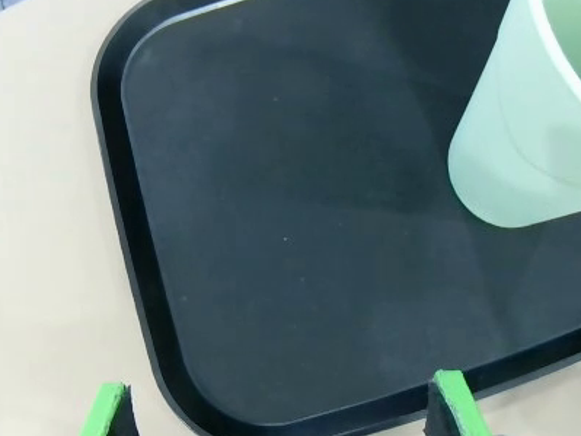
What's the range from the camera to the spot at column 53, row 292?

281 mm.

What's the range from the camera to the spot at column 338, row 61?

287 mm.

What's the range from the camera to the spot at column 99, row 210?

287 mm.

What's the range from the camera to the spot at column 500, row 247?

263 mm.

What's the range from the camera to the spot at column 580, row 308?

254 mm.

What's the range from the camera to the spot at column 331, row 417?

253 mm.

